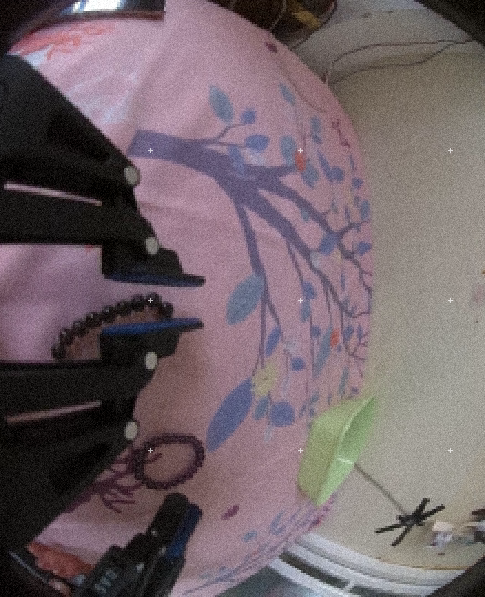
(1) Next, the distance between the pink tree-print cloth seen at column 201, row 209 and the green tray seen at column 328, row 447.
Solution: Around 30 centimeters
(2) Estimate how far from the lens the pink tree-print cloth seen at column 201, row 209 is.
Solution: Around 15 centimeters
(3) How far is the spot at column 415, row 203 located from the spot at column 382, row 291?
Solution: Around 17 centimeters
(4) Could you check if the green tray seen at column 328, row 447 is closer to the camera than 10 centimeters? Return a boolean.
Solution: False
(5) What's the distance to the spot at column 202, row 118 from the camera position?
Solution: Around 14 centimeters
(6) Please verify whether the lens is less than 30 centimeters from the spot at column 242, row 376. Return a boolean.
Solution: True
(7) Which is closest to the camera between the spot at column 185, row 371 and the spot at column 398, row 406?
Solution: The spot at column 185, row 371
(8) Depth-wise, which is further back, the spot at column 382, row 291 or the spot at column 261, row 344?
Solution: The spot at column 382, row 291
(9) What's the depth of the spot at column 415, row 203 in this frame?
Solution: Around 29 centimeters
